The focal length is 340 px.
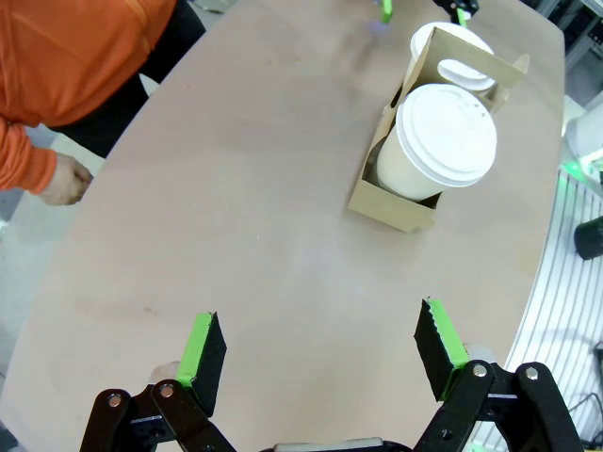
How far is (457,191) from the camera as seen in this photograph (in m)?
0.422

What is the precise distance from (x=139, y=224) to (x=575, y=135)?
2.929 feet

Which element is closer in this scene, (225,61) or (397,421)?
(397,421)

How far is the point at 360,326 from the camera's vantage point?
378mm

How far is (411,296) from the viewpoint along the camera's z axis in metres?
0.388

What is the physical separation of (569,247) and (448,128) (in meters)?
0.558

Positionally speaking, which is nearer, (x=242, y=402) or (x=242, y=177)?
(x=242, y=402)

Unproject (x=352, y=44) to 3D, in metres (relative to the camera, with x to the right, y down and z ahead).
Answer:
(0.081, -0.292, 0.478)

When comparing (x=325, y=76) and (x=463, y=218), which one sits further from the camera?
(x=325, y=76)

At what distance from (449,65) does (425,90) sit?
3.6 centimetres

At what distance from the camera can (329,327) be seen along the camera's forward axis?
37.7cm

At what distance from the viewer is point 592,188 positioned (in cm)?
58.6

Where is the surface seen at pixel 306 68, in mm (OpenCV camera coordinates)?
(8, -239, 463)

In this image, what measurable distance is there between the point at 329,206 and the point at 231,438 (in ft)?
0.994

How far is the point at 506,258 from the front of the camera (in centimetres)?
40.1

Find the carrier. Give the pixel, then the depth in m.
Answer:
(396,193), 0.334 m

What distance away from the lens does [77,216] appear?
15.84 inches

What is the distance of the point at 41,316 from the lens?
1.204 ft
